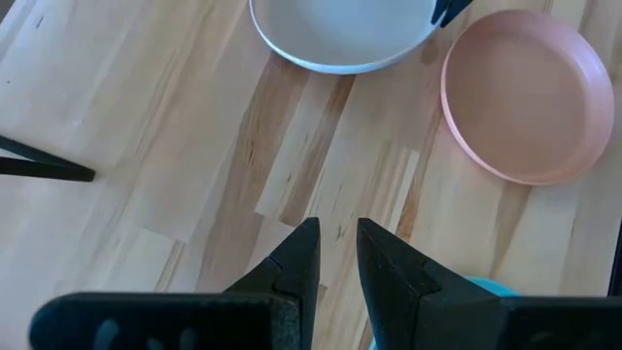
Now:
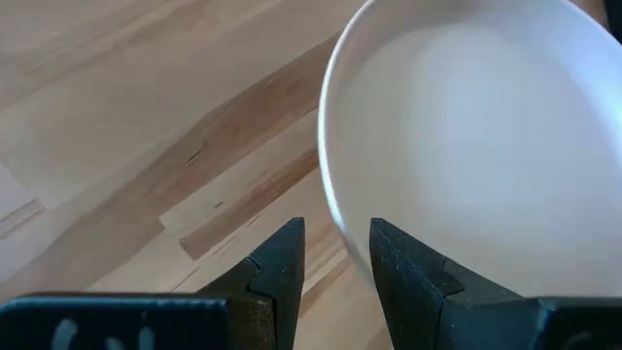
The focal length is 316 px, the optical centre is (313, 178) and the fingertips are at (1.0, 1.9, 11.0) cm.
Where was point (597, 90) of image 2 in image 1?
out of view
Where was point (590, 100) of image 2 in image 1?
out of view
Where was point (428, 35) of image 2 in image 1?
out of view
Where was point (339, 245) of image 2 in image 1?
[406, 152]
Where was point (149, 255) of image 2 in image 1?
[265, 240]
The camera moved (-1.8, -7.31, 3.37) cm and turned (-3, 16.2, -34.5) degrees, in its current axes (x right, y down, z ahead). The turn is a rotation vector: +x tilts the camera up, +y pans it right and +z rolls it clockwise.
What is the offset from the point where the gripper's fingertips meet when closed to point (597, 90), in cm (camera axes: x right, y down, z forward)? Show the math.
In image 1: out of view, so can't triangulate
Depth ~ 19.8 cm
Right of the camera ~ 18.0 cm
Down from the camera ~ -5.5 cm
Offset = (right, down, depth) - fingertips = (18.0, -5.5, 19.8) - (1.0, 1.9, 11.0) = (17.0, -7.4, 8.8) cm
Between the fingers? no
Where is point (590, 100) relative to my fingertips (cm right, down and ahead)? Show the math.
In image 1: out of view, so can't triangulate
Depth ~ 20.0 cm
Right of the camera ~ 17.8 cm
Down from the camera ~ -5.0 cm
Offset = (right, down, depth) - fingertips = (17.8, -5.0, 20.0) - (1.0, 1.9, 11.0) = (16.8, -6.9, 9.0) cm
Between the fingers? no
